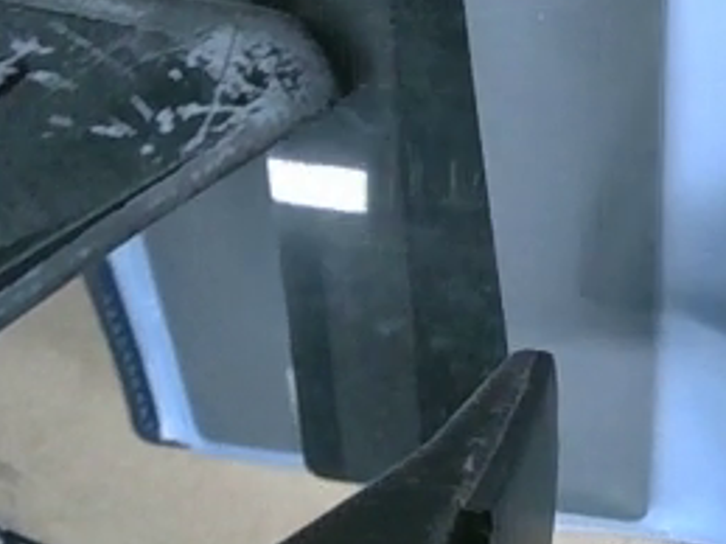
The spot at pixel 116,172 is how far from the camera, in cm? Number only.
15.9

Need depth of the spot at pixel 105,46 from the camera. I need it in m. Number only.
0.154

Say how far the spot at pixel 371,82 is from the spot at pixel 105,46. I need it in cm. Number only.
3.5

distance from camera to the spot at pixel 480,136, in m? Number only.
0.164

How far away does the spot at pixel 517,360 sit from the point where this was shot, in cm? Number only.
14.0

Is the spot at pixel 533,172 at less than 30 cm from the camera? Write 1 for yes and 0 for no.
1

